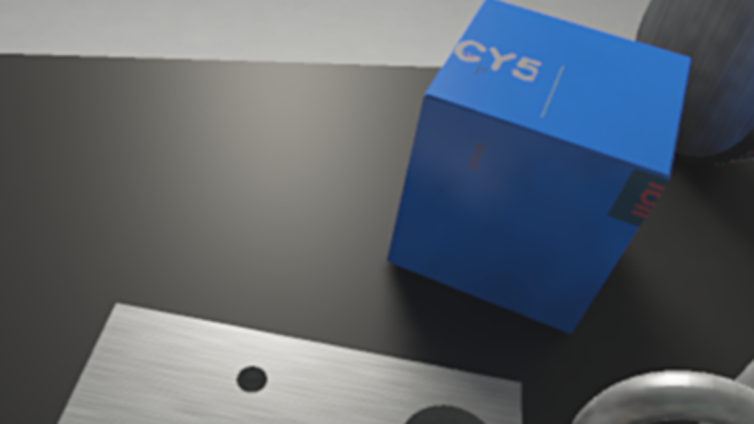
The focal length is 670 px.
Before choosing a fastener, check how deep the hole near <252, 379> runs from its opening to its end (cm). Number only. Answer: 0.8
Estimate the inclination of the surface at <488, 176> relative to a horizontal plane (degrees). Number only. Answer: 90
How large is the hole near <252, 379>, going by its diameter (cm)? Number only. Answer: 0.9
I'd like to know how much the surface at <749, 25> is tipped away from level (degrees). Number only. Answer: 90
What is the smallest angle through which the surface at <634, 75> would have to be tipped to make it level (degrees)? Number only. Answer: 0
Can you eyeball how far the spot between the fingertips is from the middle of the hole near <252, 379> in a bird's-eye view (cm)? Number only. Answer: 5.8
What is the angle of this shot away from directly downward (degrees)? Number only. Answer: 45
